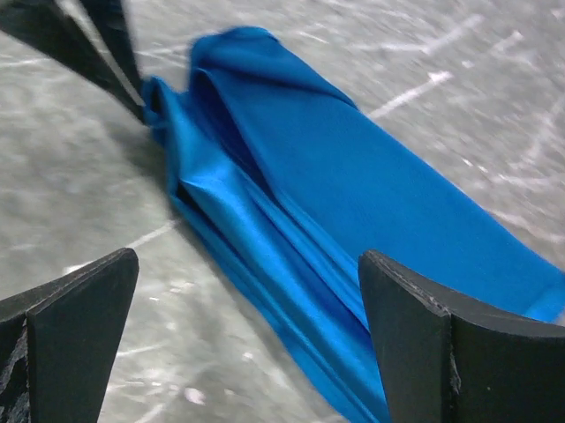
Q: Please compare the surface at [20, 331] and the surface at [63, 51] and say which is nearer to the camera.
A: the surface at [20, 331]
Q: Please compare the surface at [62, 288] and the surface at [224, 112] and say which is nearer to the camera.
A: the surface at [62, 288]
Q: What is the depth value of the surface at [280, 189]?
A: ~0.230 m
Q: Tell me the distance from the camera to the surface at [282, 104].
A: ~0.260 m
